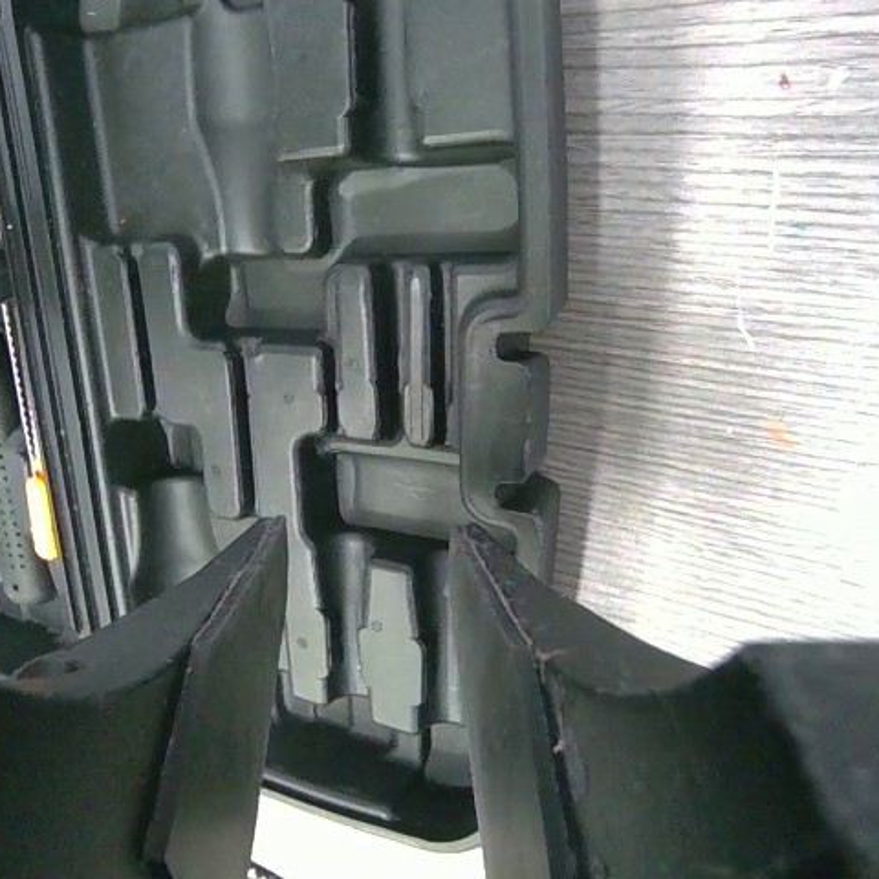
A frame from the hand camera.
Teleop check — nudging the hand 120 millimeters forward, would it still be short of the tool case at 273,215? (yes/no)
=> No
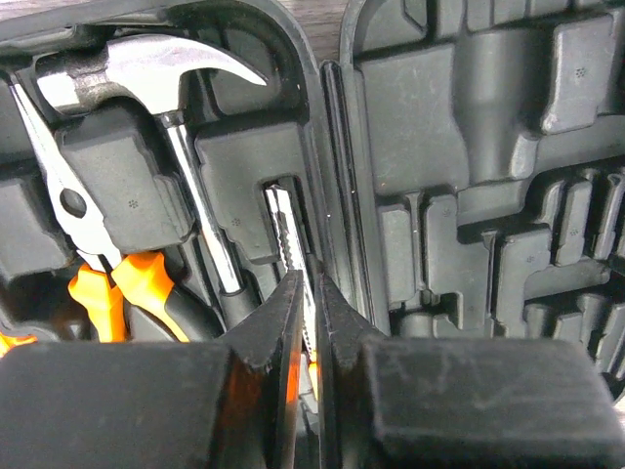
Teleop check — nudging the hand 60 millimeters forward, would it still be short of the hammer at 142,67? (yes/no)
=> No
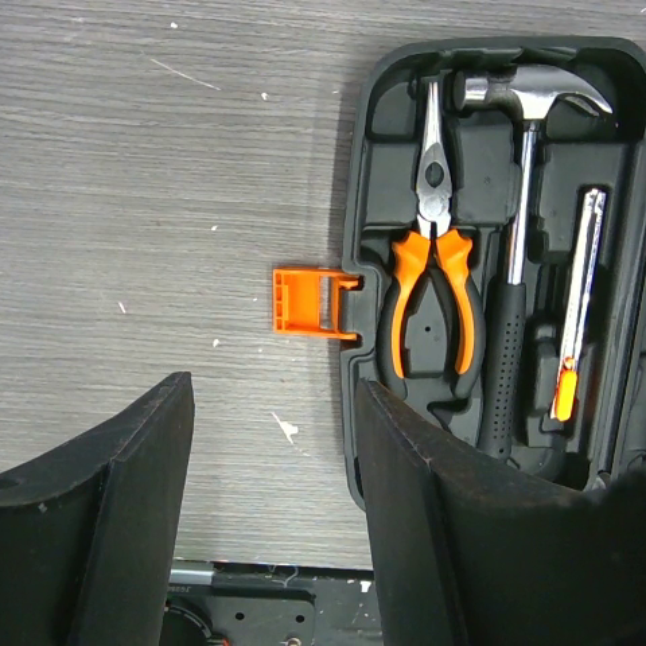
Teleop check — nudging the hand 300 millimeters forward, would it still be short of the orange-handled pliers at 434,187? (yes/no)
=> No
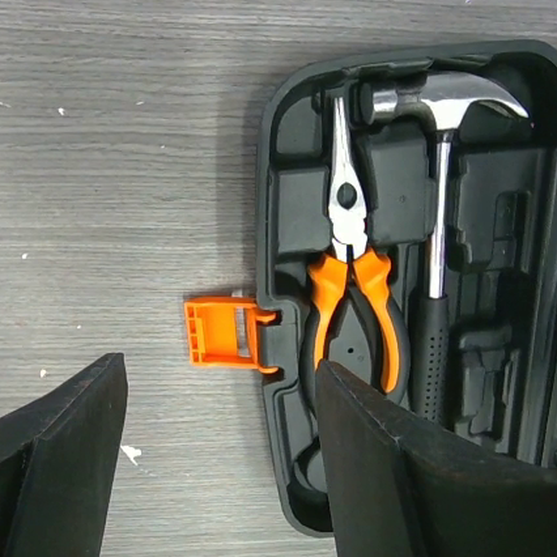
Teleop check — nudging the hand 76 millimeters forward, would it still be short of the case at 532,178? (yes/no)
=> Yes
